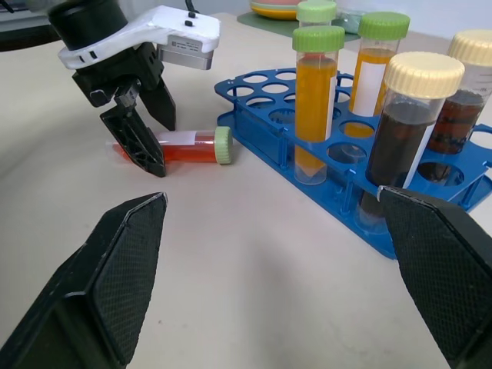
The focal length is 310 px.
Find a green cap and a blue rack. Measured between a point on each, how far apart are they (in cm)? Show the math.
Green cap: at (385, 26), depth ≈ 22.1 cm
Blue rack: at (260, 121), depth ≈ 26.9 cm
Offset across the image ≈ 10.7 cm
Depth offset = 26.9 - 22.1 = 4.8 cm
Total distance = √(offset across the image² + depth offset²) = √(10.7² + 4.8²) = 11.7 cm
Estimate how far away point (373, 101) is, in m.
0.257
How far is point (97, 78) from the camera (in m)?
0.234
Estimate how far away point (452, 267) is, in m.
0.066
